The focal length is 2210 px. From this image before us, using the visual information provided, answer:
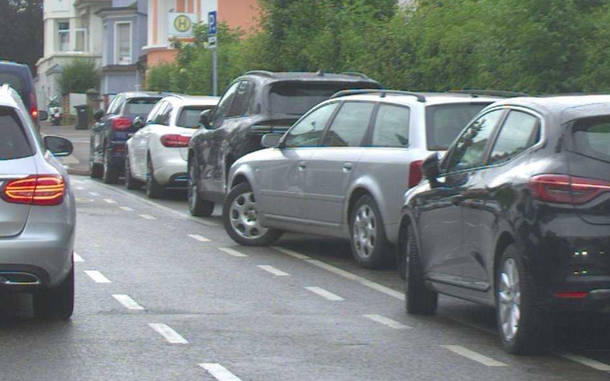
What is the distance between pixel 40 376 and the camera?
419 inches

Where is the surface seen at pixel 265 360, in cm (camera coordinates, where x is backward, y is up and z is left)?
(-1130, -86, 20)

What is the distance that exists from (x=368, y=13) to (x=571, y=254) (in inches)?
865

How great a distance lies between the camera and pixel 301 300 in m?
14.6

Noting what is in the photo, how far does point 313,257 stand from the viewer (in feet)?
59.0

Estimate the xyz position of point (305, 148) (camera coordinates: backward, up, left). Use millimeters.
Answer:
(-19730, 367, 2)

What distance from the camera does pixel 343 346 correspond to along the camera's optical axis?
38.8 ft

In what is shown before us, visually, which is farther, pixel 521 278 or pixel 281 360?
pixel 521 278

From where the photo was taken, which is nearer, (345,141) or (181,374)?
(181,374)

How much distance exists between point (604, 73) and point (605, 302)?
12669 millimetres

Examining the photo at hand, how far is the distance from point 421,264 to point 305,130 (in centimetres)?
521

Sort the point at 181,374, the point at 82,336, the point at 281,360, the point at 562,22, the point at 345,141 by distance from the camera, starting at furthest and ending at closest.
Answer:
the point at 562,22
the point at 345,141
the point at 82,336
the point at 281,360
the point at 181,374

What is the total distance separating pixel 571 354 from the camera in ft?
37.8

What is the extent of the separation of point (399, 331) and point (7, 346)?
2.27m

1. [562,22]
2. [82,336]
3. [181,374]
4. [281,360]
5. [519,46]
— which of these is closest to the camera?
[181,374]

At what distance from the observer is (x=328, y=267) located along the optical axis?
55.6ft

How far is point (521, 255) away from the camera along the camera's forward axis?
40.6 feet

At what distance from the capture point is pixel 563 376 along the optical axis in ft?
35.4

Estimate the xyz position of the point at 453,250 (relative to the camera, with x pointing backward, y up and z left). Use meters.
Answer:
(-14.06, -0.38, -0.94)

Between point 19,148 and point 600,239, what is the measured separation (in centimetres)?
328

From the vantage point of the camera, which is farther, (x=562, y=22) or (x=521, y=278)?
(x=562, y=22)

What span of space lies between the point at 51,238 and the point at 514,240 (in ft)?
8.48

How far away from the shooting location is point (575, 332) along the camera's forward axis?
11.9 metres
